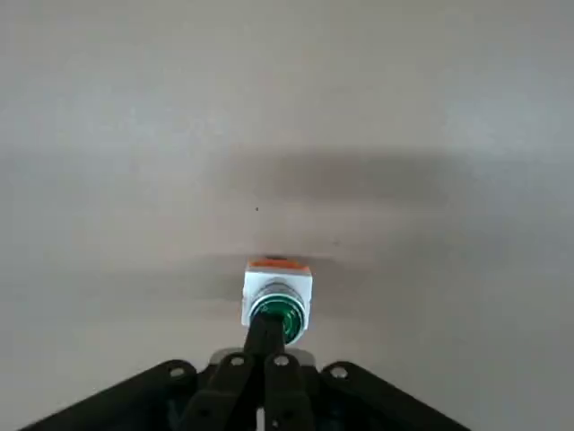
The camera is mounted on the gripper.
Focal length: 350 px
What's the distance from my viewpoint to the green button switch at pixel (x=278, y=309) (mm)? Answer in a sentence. The green button switch at pixel (x=278, y=309) appears at a camera distance of 166mm.
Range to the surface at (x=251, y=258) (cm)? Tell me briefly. The surface at (x=251, y=258) appears at a camera distance of 23cm.
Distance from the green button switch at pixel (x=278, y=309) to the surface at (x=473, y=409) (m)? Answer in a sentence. The direct distance between the surface at (x=473, y=409) and the green button switch at pixel (x=278, y=309) works out to 0.19m.
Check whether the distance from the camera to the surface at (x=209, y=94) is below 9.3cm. no
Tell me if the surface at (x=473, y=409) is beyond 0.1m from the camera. yes
